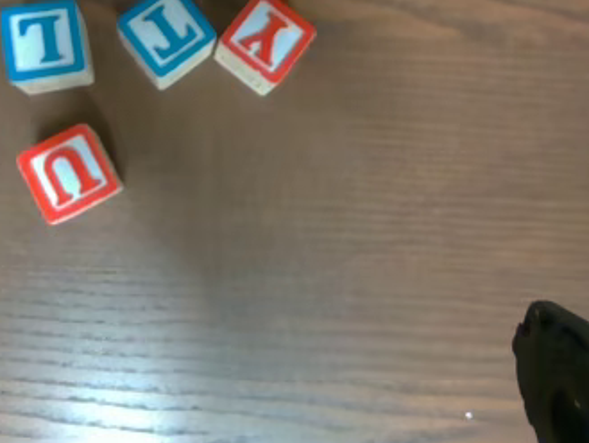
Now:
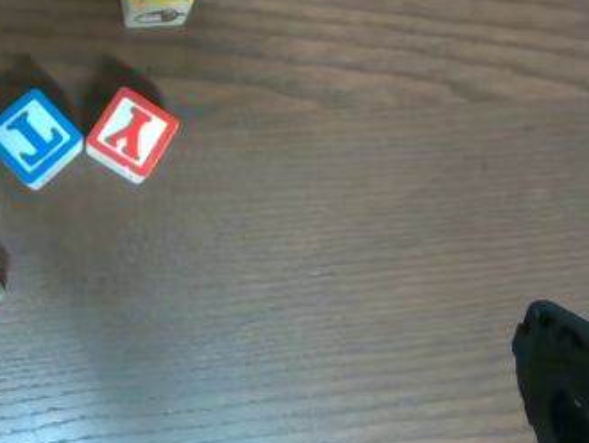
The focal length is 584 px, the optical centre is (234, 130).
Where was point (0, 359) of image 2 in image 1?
[114, 252]
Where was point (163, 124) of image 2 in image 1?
[300, 32]
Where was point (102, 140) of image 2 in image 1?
[236, 42]
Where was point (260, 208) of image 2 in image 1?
[386, 137]
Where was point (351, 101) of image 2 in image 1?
[496, 35]
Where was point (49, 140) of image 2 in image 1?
[183, 36]
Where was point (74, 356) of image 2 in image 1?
[184, 258]
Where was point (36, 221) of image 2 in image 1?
[160, 119]
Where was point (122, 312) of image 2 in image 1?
[235, 223]
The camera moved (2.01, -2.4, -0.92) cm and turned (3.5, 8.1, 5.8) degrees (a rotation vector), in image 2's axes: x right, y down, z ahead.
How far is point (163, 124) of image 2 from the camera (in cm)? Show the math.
Same point in image 1: (300, 32)
Lens distortion: small
Without the rotation = (300, 32) rotated by (-3.5, -8.1, -5.8) degrees = (209, 67)
Disparity in y = 67 − 124 = -57 px
Pixels from centre = 67 − 130 = -63 px
Depth = (focal length × move down − pixels from centre × move ahead) ÷ disparity = (584 × (-2.4) − (-63) × (-0.92)) ÷ (-57) = (-1401.6 − 57.96) ÷ (-57) = -1459.56 ÷ (-57) = 25.6 cm
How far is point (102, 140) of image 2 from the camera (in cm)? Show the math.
Same point in image 1: (236, 42)
Lens distortion: small
Without the rotation = (236, 42) rotated by (-3.5, -8.1, -5.8) degrees = (146, 82)
Disparity in y = 82 − 140 = -58 px
Pixels from centre = 82 − 130 = -48 px
Depth = (focal length × move down − pixels from centre × move ahead) ÷ disparity = (584 × (-2.4) − (-48) × (-0.92)) ÷ (-58) = (-1401.6 − 44.16) ÷ (-58) = -1445.76 ÷ (-58) = 24.9 cm
